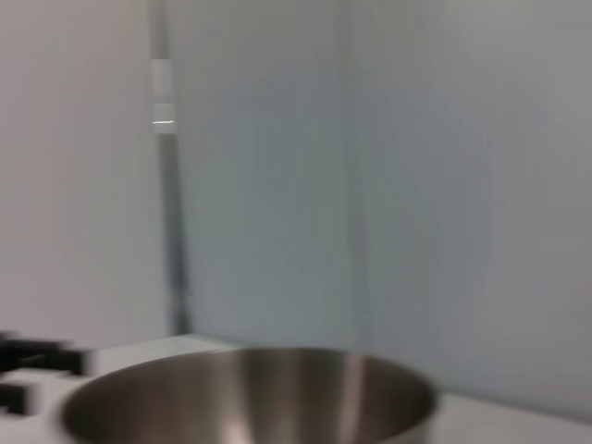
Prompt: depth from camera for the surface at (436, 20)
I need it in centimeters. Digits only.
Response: 60.4

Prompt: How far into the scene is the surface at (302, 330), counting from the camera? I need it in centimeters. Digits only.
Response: 79.5

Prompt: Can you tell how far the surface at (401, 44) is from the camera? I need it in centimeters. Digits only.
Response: 63.6

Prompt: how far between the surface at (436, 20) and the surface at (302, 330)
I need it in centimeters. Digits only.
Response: 44.0

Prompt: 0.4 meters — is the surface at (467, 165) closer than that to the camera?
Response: No.

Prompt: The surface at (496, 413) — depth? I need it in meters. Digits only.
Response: 0.573

